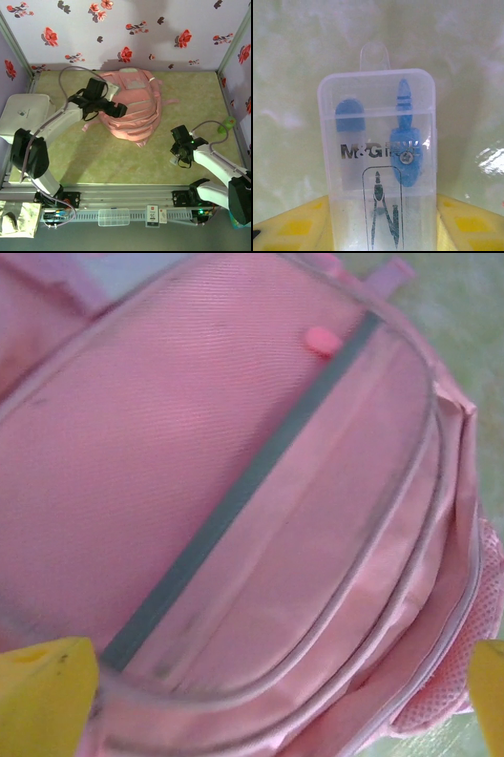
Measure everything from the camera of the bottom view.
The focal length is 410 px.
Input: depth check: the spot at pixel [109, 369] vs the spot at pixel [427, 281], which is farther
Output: spot at pixel [427, 281]
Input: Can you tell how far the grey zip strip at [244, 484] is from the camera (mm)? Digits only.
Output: 169
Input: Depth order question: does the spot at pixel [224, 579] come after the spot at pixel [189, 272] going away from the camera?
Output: nope
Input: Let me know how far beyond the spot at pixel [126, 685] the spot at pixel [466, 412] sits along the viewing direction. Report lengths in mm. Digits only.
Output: 100
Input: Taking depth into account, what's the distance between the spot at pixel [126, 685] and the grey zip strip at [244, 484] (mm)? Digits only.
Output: 84
